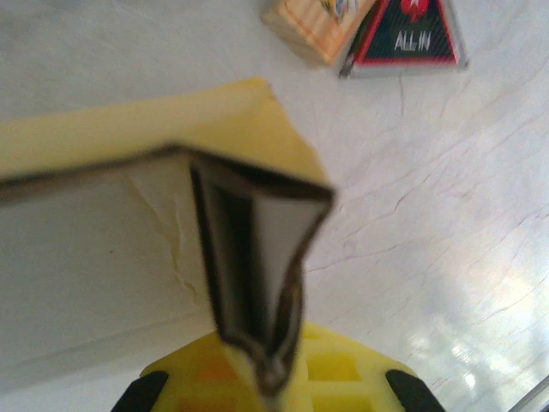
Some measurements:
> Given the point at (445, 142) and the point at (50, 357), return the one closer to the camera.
The point at (50, 357).
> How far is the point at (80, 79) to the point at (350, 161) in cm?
11.2 cm.
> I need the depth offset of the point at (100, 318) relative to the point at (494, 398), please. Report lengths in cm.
-14.8 cm.
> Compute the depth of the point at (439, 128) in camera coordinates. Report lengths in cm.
17.5 cm.
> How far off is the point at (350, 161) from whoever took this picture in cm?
15.8 cm.
